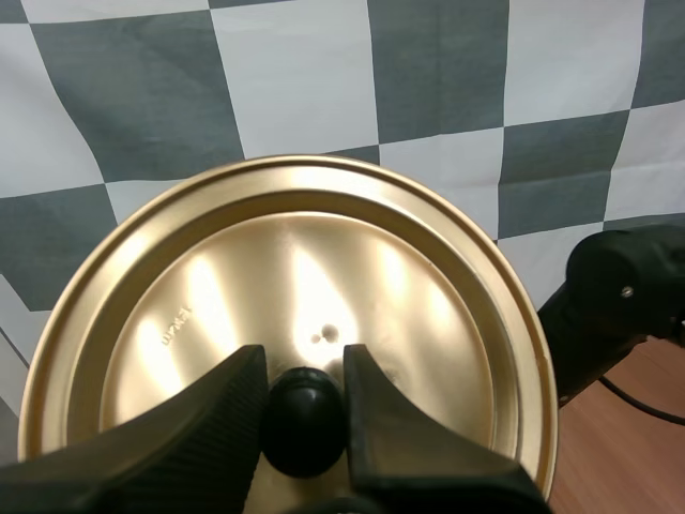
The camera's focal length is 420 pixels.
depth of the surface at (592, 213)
57.4 cm.
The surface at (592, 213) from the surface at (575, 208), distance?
3.0 cm.
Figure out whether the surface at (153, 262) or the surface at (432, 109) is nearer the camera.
The surface at (153, 262).
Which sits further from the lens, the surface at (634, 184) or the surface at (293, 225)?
The surface at (634, 184).
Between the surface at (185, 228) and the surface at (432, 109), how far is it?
40.2 cm.
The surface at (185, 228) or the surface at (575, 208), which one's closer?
The surface at (185, 228).
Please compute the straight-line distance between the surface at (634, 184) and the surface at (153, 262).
62.1 cm.
